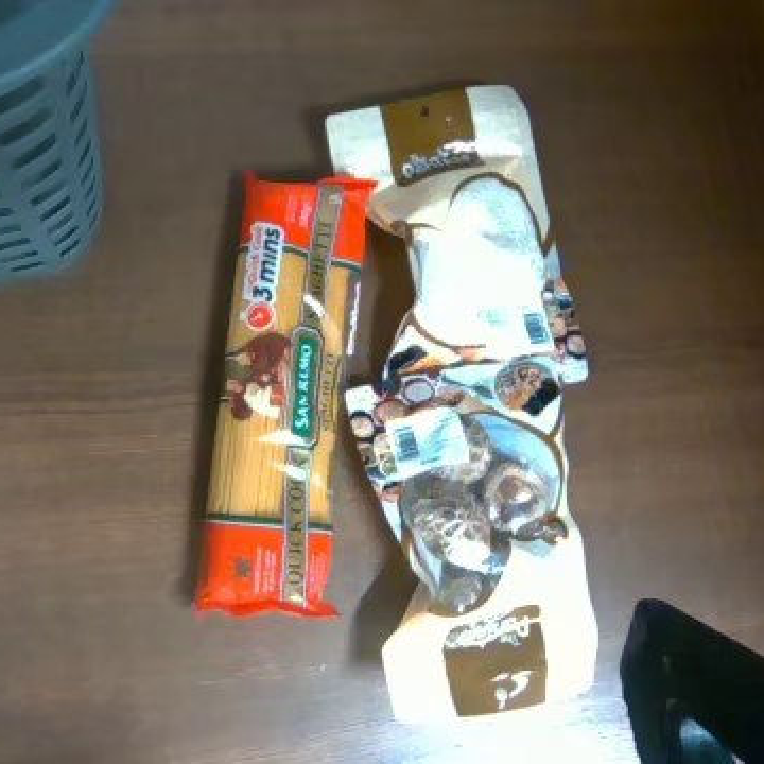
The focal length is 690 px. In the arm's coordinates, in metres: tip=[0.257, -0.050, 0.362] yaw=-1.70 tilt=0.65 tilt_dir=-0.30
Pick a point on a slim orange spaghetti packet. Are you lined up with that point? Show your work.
Slim orange spaghetti packet: pixel (291, 421)
Going straight down, the gripper lands at: (219, 549)
Gap right in the image ≈ 0.044 m
Gap up in the image ≈ 0.081 m
Image right, in the arm's axes = (cos(yaw), sin(yaw)) = (cos(-1.70), sin(-1.70)) = (-0.129, -0.992)
Image up, in the arm's axes = (-sin(yaw), cos(yaw)) = (0.992, -0.129)
Move = gap right × image right + gap up × image up = 0.044 × (-0.129, -0.992) + 0.081 × (0.992, -0.129) = (0.075, -0.054) m
Target = tip + move = (0.257, -0.050) + (0.075, -0.054) = (0.332, -0.104) m
Distance to move = √(0.075² + (-0.054)²) = 0.092 m
Lined up (within 0.02 m)? 0.092 ≥ 0.02, so no
